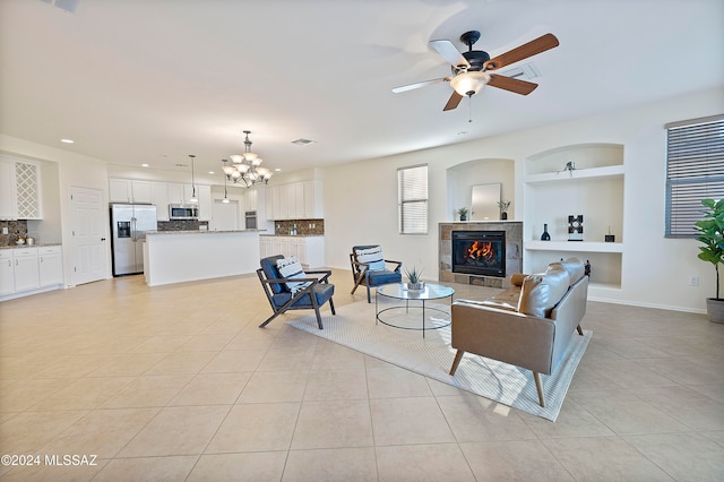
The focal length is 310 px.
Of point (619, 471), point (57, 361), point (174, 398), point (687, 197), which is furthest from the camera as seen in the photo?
point (687, 197)

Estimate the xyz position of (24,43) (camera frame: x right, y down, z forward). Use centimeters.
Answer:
(-275, -161, 250)

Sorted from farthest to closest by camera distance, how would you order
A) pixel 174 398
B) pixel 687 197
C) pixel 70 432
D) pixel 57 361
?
pixel 687 197 > pixel 57 361 > pixel 174 398 > pixel 70 432

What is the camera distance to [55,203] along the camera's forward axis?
5.97m

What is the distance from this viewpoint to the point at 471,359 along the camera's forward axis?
2732 millimetres

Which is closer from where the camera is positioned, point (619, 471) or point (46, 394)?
point (619, 471)

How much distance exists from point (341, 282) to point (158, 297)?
323cm

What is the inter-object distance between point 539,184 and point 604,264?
162 cm

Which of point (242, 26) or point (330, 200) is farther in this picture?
point (330, 200)

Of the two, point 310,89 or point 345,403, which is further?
point 310,89

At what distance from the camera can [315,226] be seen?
355 inches

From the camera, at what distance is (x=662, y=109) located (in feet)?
13.2

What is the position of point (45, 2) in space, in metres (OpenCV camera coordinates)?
(-2.12, -1.59, 2.06)

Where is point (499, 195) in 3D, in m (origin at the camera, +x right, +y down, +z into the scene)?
(2.60, -0.87, 5.80)

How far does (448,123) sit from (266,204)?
269 inches

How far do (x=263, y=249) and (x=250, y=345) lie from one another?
23.1 ft

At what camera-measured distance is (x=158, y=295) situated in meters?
5.31

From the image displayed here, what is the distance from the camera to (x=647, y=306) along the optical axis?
166 inches

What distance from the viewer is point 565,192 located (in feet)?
16.9

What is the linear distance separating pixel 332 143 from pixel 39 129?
4496 millimetres

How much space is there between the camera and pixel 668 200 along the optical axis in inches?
159

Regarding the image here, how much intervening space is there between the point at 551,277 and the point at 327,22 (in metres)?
2.54

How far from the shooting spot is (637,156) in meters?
4.22
